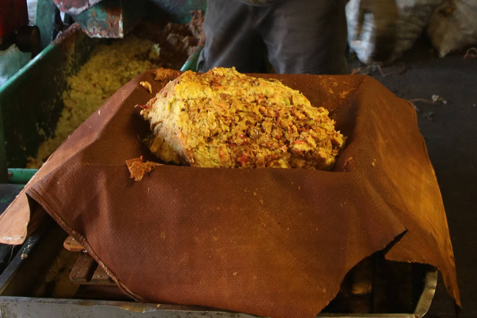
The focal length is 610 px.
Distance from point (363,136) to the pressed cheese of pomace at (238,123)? ~0.30 meters
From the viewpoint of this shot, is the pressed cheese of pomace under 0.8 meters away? no
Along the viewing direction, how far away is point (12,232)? ~1.38 meters
